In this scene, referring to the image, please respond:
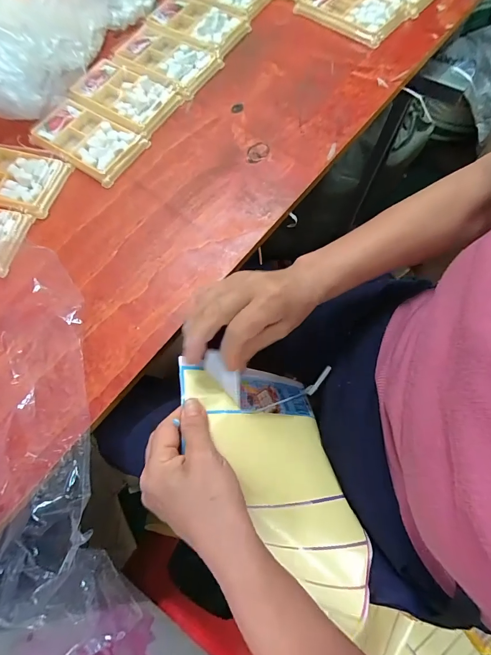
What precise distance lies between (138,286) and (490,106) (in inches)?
42.87

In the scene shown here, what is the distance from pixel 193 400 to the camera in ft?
0.89

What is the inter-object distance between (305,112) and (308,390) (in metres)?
0.34

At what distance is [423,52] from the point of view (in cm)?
40.9

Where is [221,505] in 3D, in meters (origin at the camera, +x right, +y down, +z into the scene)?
(-0.016, 0.116, 0.210)

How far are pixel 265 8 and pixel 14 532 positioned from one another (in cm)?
68.1

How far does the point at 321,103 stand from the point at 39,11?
35.6 cm

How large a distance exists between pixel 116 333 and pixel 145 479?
148 mm

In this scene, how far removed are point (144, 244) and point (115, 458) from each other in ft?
0.78

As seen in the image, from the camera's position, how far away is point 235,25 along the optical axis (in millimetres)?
438

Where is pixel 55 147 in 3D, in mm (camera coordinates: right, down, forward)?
(-228, -216, 386)

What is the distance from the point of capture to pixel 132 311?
1.071 ft

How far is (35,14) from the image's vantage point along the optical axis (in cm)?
38.9

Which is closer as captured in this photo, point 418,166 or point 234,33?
point 234,33

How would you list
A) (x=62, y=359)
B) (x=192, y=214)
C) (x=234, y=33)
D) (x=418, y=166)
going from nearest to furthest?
(x=62, y=359) → (x=192, y=214) → (x=234, y=33) → (x=418, y=166)

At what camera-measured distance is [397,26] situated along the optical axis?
1.411 ft

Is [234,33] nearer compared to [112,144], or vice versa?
[112,144]

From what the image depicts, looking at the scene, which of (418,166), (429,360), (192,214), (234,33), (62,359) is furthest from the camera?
(418,166)

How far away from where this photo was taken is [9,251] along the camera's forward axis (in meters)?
0.35

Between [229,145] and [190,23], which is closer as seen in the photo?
[229,145]

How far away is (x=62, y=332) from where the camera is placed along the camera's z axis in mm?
317

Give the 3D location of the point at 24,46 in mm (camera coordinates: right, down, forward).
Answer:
(-248, -315, 361)

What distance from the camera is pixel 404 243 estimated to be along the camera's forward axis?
1.008ft
